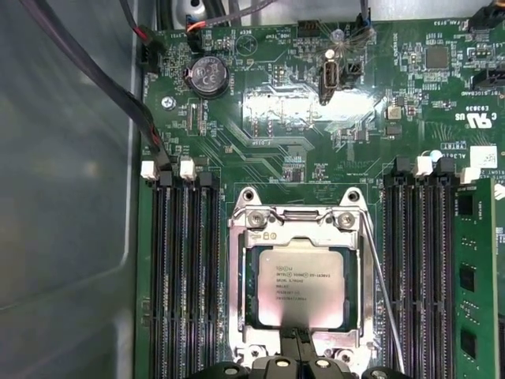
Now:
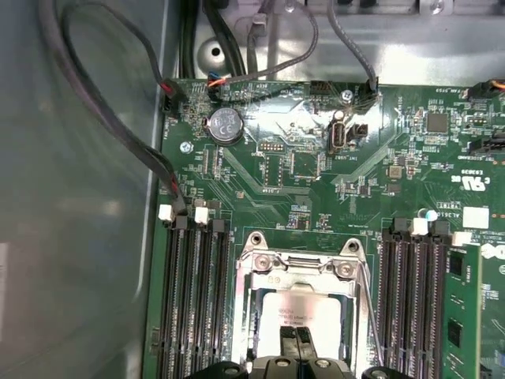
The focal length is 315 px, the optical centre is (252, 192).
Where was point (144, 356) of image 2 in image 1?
[135, 328]
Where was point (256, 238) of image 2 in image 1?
[248, 194]
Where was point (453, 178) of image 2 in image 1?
[457, 116]
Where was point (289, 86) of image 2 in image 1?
[275, 30]
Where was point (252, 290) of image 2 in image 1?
[247, 250]
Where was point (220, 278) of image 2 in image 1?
[212, 239]
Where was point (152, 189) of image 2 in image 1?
[134, 149]
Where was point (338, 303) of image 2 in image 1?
[341, 256]
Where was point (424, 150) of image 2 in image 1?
[424, 88]
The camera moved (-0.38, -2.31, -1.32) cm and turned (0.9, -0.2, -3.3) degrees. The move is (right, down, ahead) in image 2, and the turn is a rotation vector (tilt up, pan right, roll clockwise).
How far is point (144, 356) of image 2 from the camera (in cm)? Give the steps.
Same point in image 1: (135, 328)
Lens distortion: small
Without the rotation = (135, 328) rotated by (-0.9, 0.2, 3.3) degrees = (128, 327)
Shift in y = 327 − 356 = -29 px
Pixels from centre = 327 − 192 = 135 px
Depth = (focal length × move down − pixels from centre × move ahead) / shift = (315 × (-2.31) − 135 × (-1.32)) / (-29) = (-727.65 − (-178.2)) / (-29) = -549.45 / (-29) = 18.9 cm
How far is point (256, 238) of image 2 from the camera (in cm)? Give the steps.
Same point in image 1: (248, 194)
Lens distortion: small
Without the rotation = (248, 194) rotated by (-0.9, 0.2, 3.3) degrees = (249, 199)
Shift in y = 199 − 238 = -39 px
Pixels from centre = 199 − 192 = 7 px
Depth = (focal length × move down − pixels from centre × move ahead) / shift = (315 × (-2.31) − 7 × (-1.32)) / (-39) = (-727.65 − (-9.24)) / (-39) = -718.41 / (-39) = 18.4 cm
